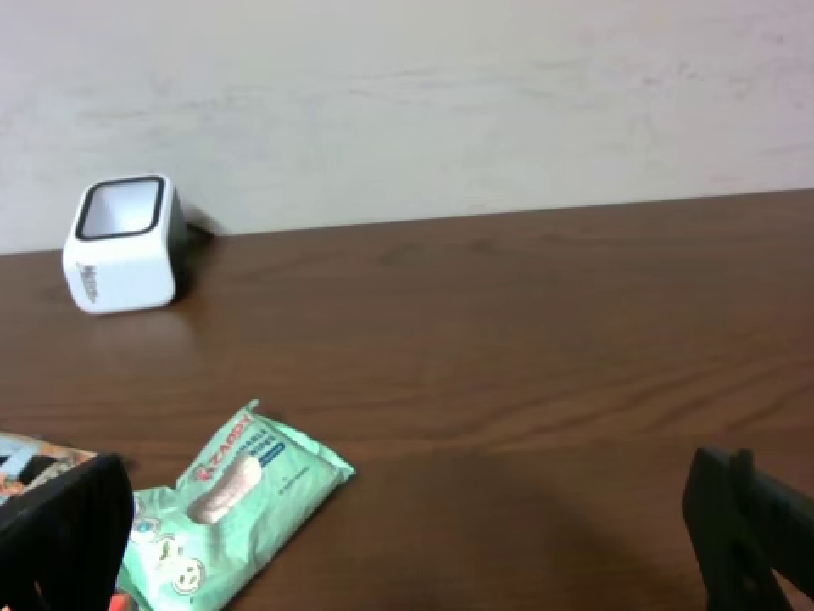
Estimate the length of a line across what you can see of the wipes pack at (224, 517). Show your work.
Actual span: about 6.0 cm
Edges: (182, 475), (267, 560)
Apparent span = sqrt((267 - 182)^2 + (560 - 475)^2) = 120 px
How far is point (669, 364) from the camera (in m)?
0.36
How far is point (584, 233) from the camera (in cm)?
54.6
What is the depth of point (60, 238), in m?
0.61
